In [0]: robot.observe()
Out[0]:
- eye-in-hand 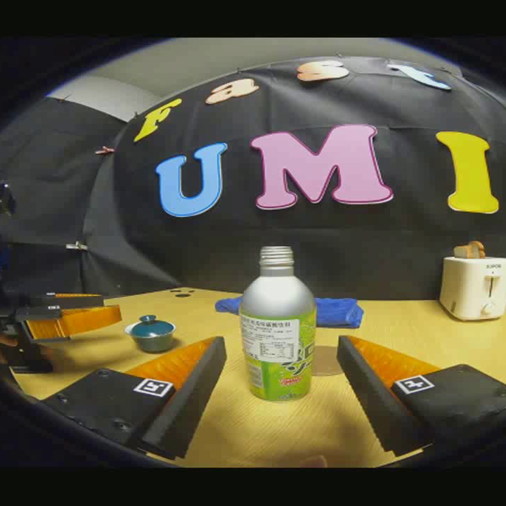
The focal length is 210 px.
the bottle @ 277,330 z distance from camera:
6.8in.
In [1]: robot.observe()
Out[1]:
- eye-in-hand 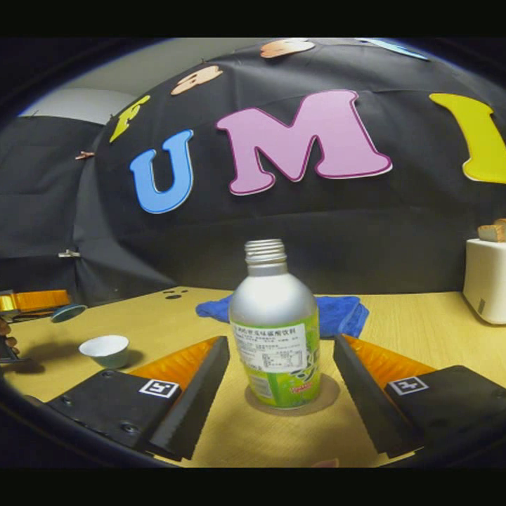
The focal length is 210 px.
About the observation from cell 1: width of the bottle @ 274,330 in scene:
2.7in.
